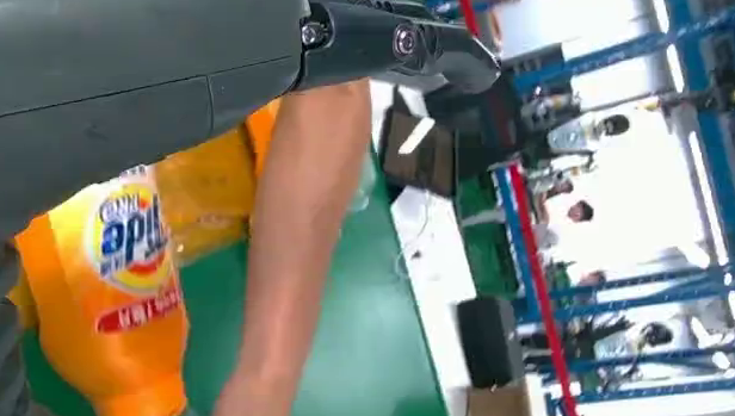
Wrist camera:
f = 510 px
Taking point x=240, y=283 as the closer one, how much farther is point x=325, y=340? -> approx. 0.12 m
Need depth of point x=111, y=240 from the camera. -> approx. 0.28 m
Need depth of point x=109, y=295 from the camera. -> approx. 0.27 m
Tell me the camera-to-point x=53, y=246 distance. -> approx. 0.26 m
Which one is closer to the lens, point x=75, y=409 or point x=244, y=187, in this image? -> point x=75, y=409
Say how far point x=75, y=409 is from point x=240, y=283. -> approx. 0.19 m
